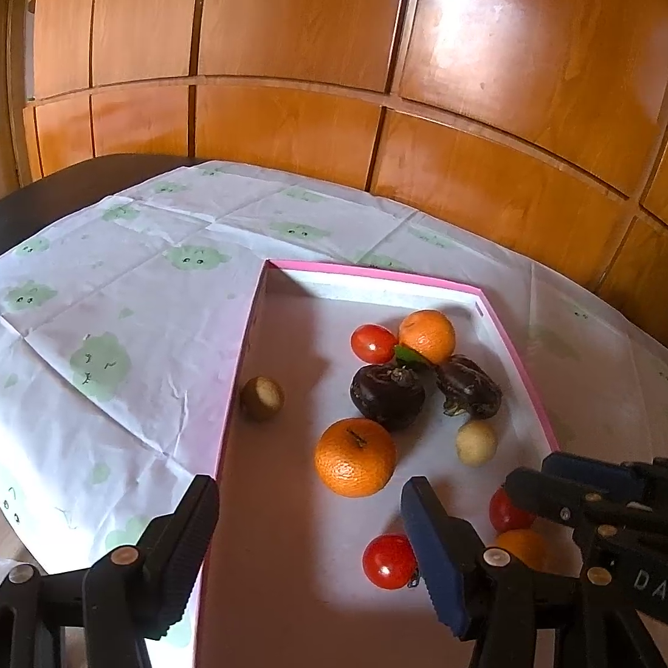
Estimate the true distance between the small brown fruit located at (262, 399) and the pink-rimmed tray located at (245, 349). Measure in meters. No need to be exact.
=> 0.04 meters
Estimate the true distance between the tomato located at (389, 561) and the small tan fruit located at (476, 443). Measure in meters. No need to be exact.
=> 0.09 meters
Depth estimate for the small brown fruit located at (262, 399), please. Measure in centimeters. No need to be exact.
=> 20 centimeters
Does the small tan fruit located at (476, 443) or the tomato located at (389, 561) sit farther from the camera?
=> The small tan fruit
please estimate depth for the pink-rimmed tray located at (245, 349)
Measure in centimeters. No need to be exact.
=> 22 centimeters
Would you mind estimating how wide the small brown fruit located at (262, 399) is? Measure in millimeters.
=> 26 millimeters
